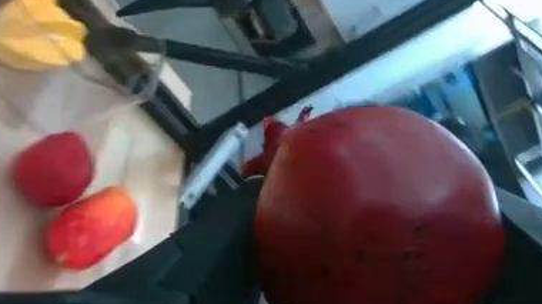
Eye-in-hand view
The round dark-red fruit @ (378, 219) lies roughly 0.03 metres from the fingertips.
